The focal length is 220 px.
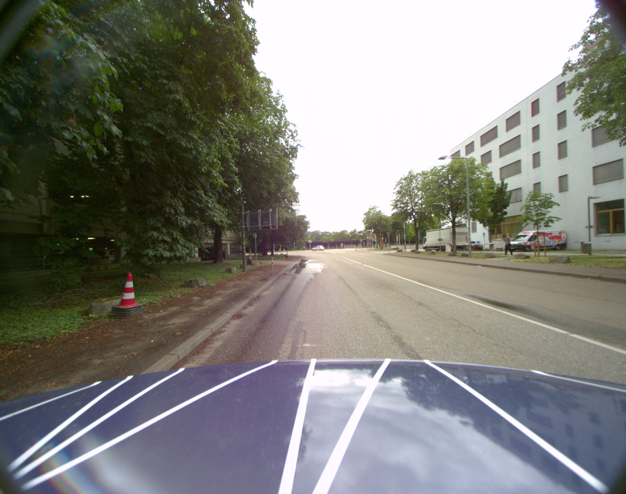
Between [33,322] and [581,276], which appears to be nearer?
[33,322]

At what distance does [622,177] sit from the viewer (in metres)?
20.9

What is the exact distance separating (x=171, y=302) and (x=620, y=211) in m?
40.7

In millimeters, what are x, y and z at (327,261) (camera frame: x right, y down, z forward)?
(1574, 1382, 26216)

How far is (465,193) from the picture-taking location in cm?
2074

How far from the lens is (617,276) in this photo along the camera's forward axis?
8257 mm

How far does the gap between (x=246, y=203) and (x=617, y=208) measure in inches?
1488

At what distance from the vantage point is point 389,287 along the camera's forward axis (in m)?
8.92

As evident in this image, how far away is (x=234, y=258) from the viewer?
96.1 ft

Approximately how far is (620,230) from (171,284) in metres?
41.0

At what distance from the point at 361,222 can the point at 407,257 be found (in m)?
31.3

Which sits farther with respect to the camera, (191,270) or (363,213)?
(363,213)

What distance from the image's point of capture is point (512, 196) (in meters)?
32.3

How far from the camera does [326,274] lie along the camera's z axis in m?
13.9

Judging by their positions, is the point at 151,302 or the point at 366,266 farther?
the point at 366,266

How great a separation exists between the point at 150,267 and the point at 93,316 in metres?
2.69

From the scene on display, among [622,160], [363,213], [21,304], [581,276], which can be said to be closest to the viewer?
[21,304]

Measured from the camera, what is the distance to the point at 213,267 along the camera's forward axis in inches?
613

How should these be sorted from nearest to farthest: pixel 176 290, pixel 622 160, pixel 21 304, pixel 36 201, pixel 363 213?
1. pixel 36 201
2. pixel 21 304
3. pixel 176 290
4. pixel 622 160
5. pixel 363 213

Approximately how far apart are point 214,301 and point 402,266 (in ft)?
43.0

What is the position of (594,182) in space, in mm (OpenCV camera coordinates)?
(29359, -6960, 22980)

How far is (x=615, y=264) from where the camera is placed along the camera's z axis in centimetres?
1031

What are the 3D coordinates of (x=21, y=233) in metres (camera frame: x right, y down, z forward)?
(-11.68, -0.66, 8.78)
